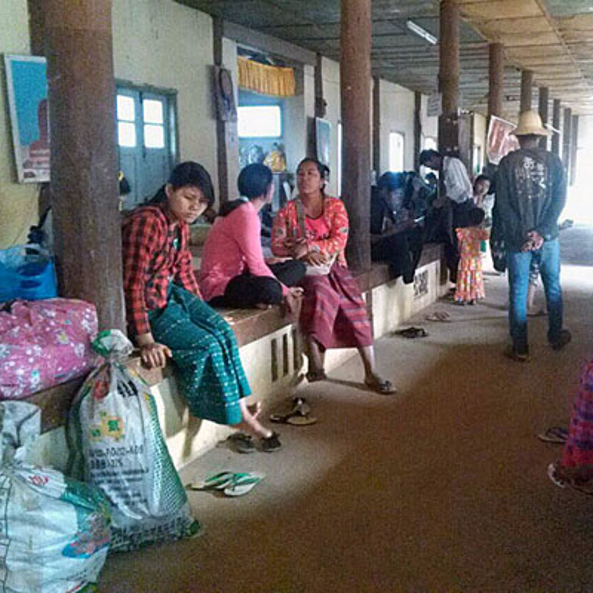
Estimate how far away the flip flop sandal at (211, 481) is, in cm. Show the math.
Edge pixels: (189, 489), (233, 471)
Actual size: about 19.8 cm
Apparent size = sqrt((233 - 189)^2 + (489 - 471)^2) = 48 px
Focal length: about 720 px
Distance = focal length * actual size / apparent size = 720 * 19.8 / 48 = 297.0 cm
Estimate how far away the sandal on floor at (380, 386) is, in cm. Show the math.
Edge pixels: (365, 385), (396, 388)
Actual size: about 18.0 cm
Apparent size = sqrt((396 - 365)^2 + (388 - 385)^2) = 31 px
Distance = focal length * actual size / apparent size = 720 * 18.0 / 31 = 418.1 cm
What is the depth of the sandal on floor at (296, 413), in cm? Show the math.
Edge pixels: (270, 419), (317, 419)
Actual size: about 24.1 cm
Apparent size = 317 - 270 = 47 px
Distance = focal length * actual size / apparent size = 720 * 24.1 / 47 = 369.2 cm
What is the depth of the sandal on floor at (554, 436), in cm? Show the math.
Edge pixels: (536, 436), (567, 436)
Actual size: about 15.0 cm
Apparent size = 567 - 536 = 31 px
Distance = focal length * actual size / apparent size = 720 * 15.0 / 31 = 348.4 cm
